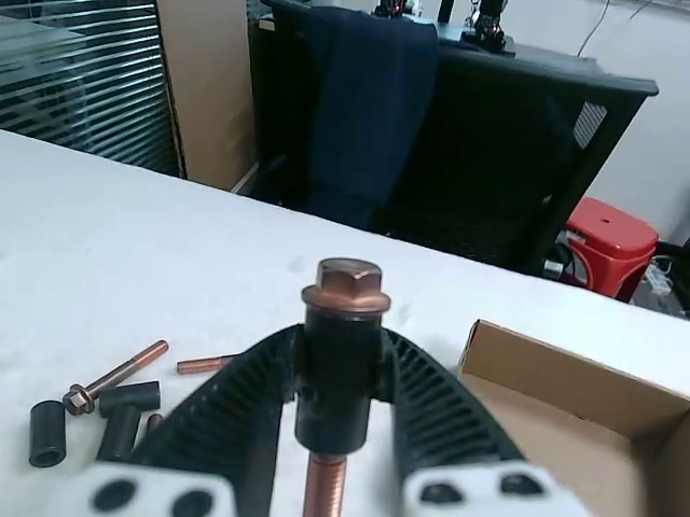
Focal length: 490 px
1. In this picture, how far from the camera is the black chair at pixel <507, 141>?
About 0.646 m.
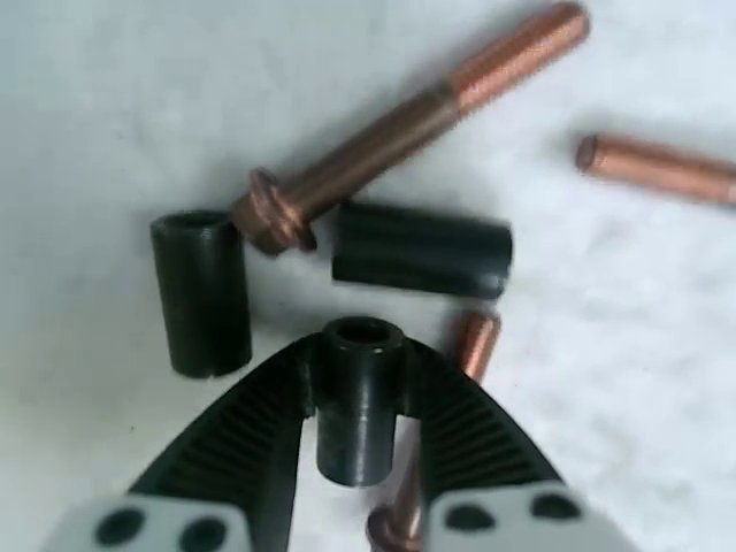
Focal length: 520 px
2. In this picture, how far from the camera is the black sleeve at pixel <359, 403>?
About 0.112 m.
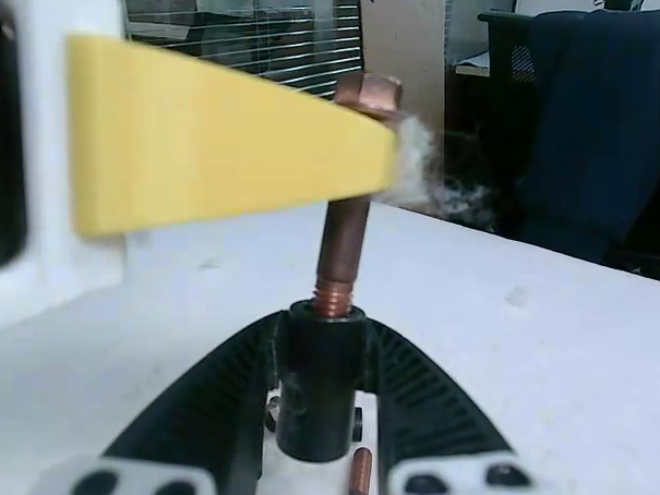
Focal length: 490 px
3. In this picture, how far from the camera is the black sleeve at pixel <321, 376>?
About 0.124 m.
